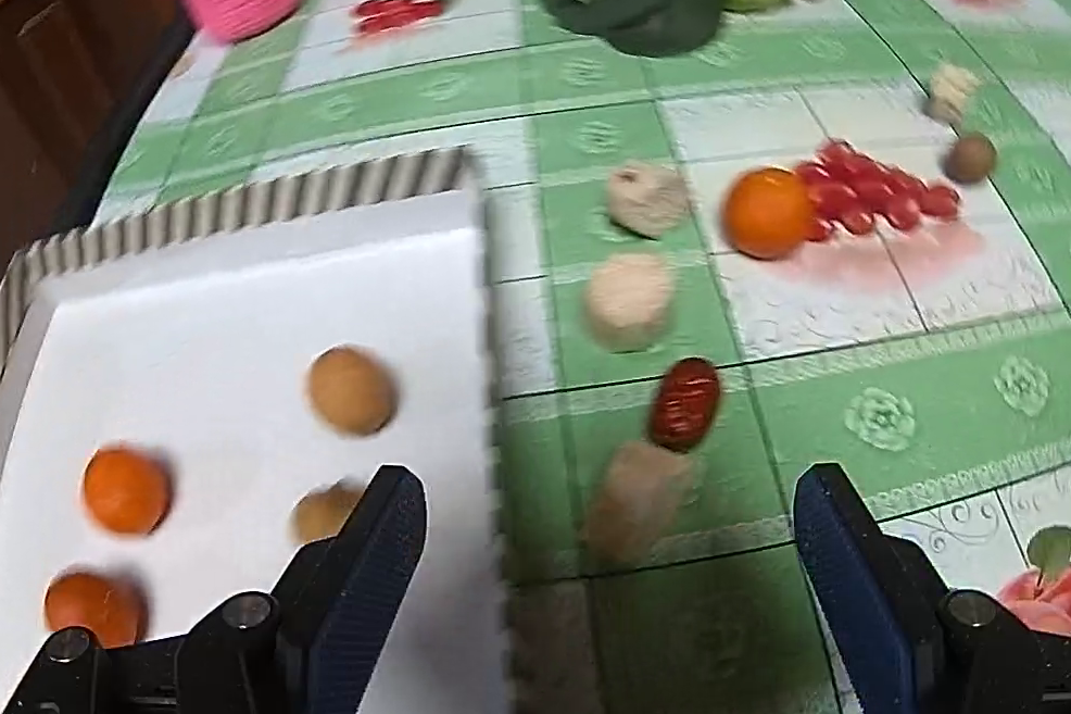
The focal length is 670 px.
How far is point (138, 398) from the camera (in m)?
0.205
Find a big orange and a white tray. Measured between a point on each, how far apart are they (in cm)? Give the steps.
Big orange: at (770, 213), depth ≈ 21.8 cm
White tray: at (185, 346), depth ≈ 21.9 cm
Offset across the image ≈ 22.0 cm
Depth offset = 21.9 - 21.8 = 0.1 cm
Straight-line distance = √(offset across the image² + depth offset²) = √(22.0² + 0.1²) = 22.0 cm
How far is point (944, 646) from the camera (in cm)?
6.7
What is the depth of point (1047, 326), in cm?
21.1
